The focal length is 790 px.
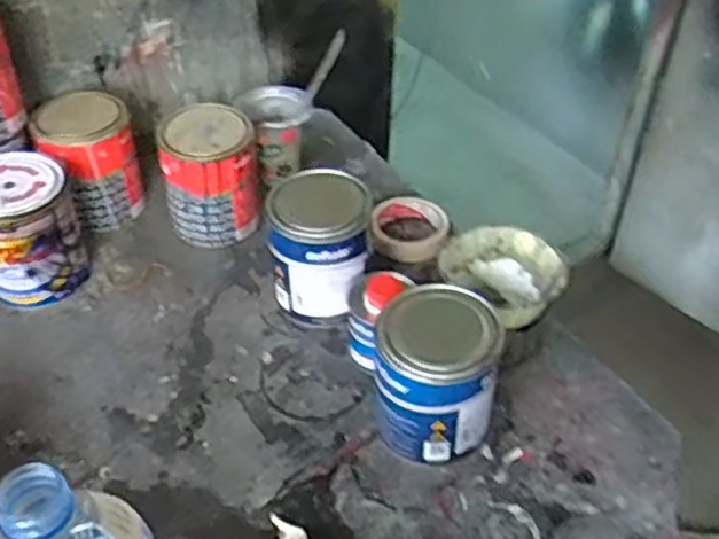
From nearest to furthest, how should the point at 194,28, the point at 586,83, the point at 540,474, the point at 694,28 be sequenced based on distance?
the point at 540,474 < the point at 194,28 < the point at 694,28 < the point at 586,83

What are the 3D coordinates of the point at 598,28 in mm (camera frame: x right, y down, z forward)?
(641, -649, 2109)

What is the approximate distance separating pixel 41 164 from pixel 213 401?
1.038ft

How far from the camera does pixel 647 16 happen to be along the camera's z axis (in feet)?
6.318

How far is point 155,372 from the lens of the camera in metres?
0.807

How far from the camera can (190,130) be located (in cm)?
88.2

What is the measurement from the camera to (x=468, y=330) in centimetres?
68.1

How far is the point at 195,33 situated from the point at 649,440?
0.758 metres

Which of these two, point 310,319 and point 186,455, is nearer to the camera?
point 186,455

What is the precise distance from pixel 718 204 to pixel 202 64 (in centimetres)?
113.9

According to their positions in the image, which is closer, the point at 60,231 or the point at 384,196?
the point at 60,231

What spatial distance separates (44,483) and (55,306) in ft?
1.828

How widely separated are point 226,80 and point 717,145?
1.033m

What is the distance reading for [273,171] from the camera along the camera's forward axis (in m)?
1.012

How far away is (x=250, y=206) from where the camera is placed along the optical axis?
0.941 m

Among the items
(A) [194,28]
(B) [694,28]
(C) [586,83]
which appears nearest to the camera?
(A) [194,28]

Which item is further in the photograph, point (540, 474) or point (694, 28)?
point (694, 28)

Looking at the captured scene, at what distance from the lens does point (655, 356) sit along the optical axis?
198.1 cm

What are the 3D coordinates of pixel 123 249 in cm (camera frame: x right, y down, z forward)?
(-28.0, -2.4, 93.0)

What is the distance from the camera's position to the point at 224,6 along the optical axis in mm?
1061

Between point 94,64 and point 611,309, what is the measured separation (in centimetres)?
146.1

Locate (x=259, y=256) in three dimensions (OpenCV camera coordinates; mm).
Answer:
(-118, -16, 931)

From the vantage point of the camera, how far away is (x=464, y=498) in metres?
0.702
